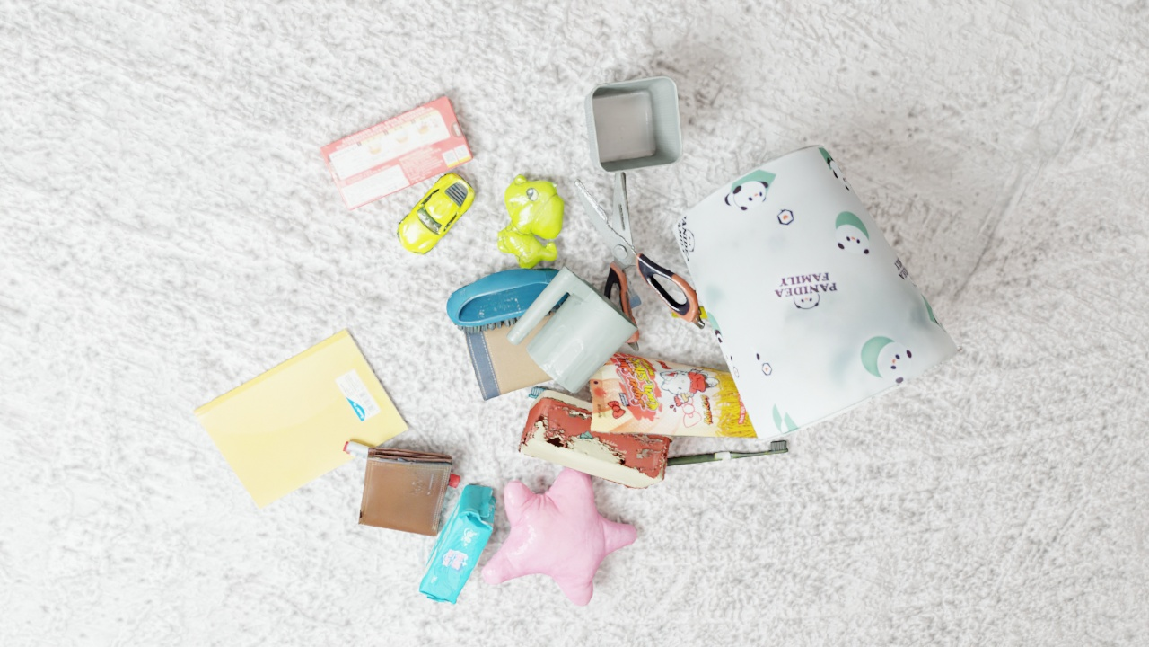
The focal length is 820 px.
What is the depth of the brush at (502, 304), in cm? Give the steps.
Opposite edges: (447, 301), (558, 271)
Real size across the line of sight ≈ 13.1 cm
Size in the image = √((558 - 447)² + (301 - 271)²) = 115 px
Depth = focal length · real size / size in the image = 820 · 13.1 / 115 = 93.4 cm
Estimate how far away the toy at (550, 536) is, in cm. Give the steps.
Opposite edges: (503, 500), (637, 536)
Real size across the line of sight ≈ 17.1 cm
Size in the image = √((637 - 503)² + (536 - 500)²) = 139 px
Depth = focal length · real size / size in the image = 820 · 17.1 / 139 = 100.9 cm
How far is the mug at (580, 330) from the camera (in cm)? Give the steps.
Opposite edges: (535, 298), (606, 361)
Real size across the line of sight ≈ 10.6 cm
Size in the image = √((606 - 535)² + (361 - 298)²) = 95 px
Depth = focal length · real size / size in the image = 820 · 10.6 / 95 = 91.5 cm
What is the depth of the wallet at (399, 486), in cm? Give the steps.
Opposite edges: (365, 470), (449, 485)
Real size across the line of sight ≈ 10.3 cm
Size in the image = √((449 - 365)² + (485 - 470)²) = 85 px
Depth = focal length · real size / size in the image = 820 · 10.3 / 85 = 99.4 cm
